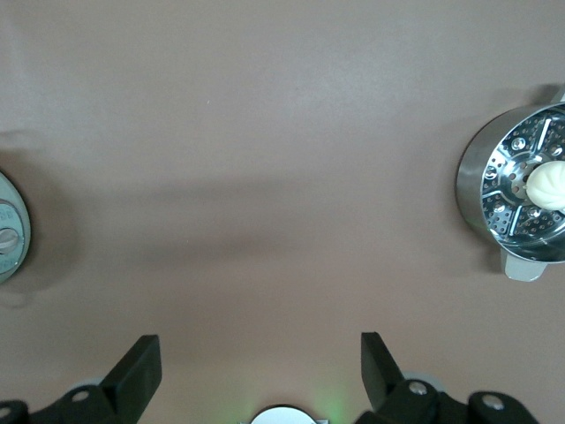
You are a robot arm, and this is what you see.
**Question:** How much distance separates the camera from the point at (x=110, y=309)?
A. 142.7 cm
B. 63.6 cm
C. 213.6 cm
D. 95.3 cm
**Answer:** B

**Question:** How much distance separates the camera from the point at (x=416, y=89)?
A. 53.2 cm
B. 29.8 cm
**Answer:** A

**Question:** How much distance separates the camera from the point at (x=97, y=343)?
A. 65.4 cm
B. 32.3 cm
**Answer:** A

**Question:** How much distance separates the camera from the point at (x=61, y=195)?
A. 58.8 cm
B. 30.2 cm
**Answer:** A

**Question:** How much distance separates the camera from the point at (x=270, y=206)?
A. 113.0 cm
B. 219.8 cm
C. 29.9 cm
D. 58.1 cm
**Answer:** D

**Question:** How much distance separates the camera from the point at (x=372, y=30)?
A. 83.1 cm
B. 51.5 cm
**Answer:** B

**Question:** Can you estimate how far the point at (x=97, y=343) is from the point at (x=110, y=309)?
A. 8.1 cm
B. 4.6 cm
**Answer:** A

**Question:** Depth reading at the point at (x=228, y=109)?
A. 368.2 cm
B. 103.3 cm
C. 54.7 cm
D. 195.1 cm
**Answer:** C

